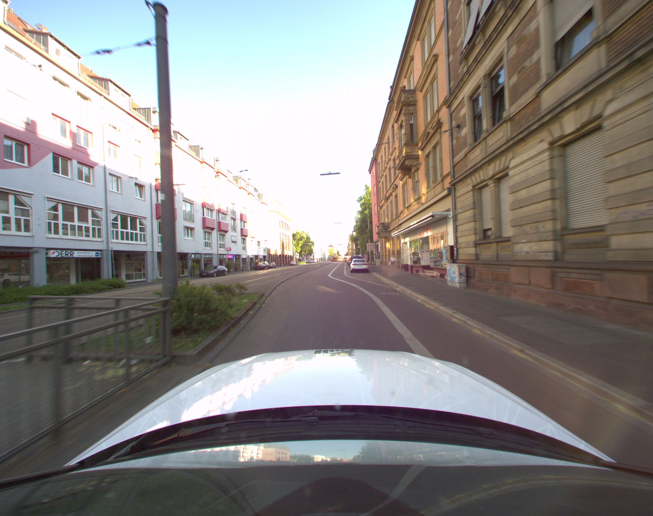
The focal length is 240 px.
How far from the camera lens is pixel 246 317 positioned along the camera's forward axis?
642 cm

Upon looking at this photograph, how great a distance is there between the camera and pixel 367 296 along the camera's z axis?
387 inches

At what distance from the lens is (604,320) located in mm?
4819

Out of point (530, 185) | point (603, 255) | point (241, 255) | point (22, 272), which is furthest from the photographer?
point (241, 255)

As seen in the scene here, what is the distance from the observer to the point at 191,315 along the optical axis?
15.9 ft

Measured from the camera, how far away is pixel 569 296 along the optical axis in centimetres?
562

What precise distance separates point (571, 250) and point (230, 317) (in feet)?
27.3

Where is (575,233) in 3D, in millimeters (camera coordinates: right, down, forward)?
(5768, -540, 5774)

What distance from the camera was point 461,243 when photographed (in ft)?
36.0

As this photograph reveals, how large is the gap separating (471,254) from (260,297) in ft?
28.3

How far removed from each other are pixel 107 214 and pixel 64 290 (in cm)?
802

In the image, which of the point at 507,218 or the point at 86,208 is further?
the point at 86,208

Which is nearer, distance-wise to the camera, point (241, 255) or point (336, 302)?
point (336, 302)

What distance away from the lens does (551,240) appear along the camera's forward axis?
6.26 meters

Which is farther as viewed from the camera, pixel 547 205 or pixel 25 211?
pixel 25 211

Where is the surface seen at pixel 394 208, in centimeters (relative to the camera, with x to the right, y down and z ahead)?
(640, -475, 2466)

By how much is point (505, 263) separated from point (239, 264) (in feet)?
146

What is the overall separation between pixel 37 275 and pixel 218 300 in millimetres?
24020

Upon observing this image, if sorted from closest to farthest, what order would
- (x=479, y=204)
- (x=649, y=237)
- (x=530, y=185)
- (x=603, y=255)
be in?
1. (x=649, y=237)
2. (x=603, y=255)
3. (x=530, y=185)
4. (x=479, y=204)

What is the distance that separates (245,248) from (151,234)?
2394 cm

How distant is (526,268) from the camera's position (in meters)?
7.01

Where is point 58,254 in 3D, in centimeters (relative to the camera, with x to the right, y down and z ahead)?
(-1867, -17, 1674)

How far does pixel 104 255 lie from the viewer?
65.3ft
